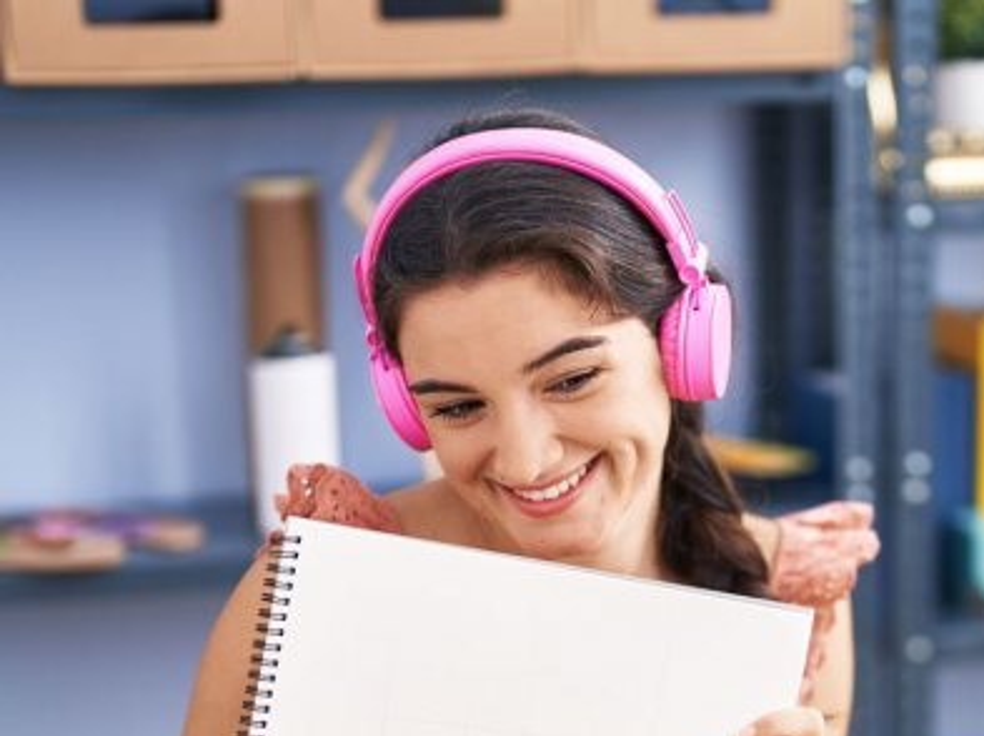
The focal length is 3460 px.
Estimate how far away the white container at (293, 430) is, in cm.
311.2
